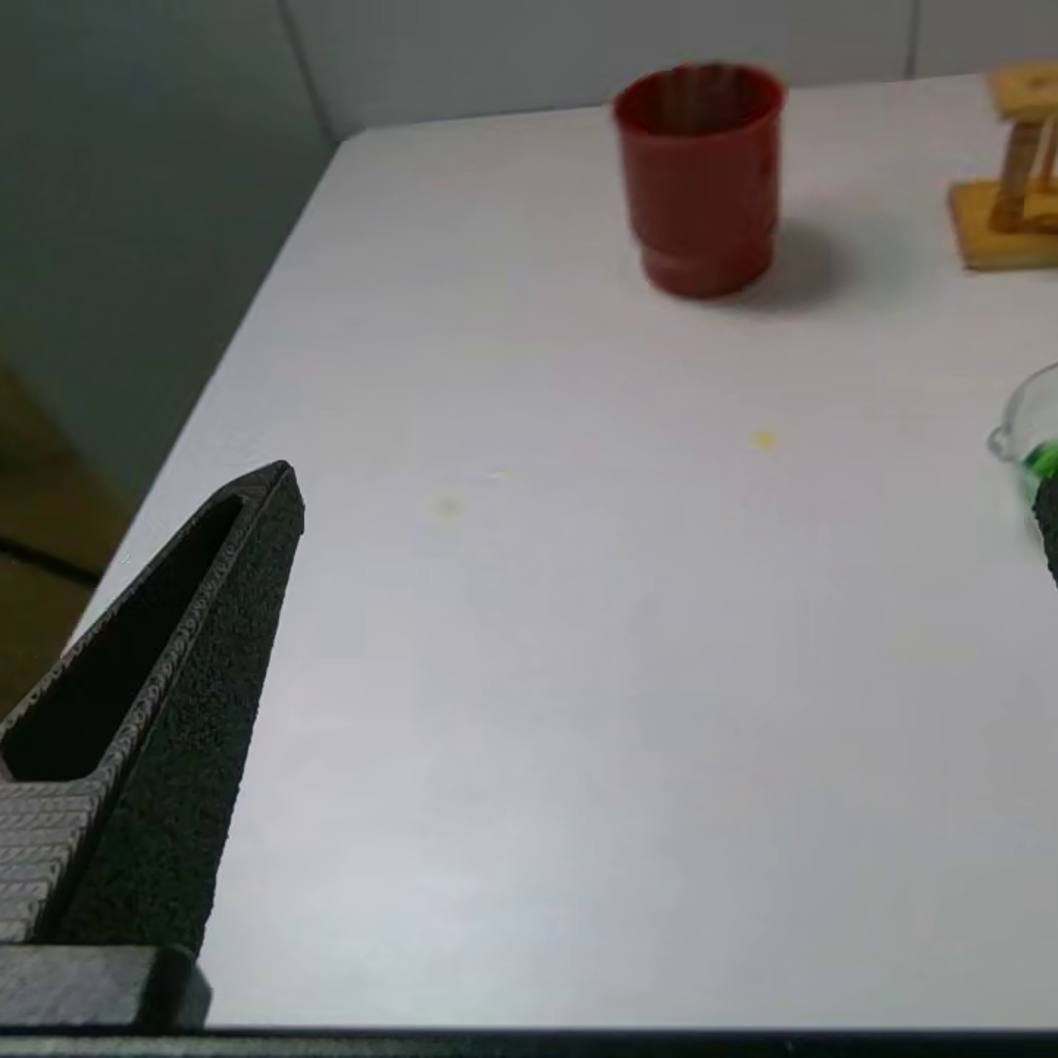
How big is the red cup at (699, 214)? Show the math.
Real size: about 11.3 cm
Endpoints: (699, 66), (699, 297)
Apparent size = 297 - 66 = 231 px
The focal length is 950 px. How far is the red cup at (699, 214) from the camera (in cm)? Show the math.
Distance from the camera = focal length * real size / apparent size = 950 * 11.3 / 231 = 46.5 cm
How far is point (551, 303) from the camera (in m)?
0.497
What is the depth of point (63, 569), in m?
1.351
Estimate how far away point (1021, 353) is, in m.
0.427
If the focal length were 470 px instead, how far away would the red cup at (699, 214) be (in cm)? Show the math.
Distance from the camera = focal length * real size / apparent size = 470 * 11.3 / 231 = 23.0 cm
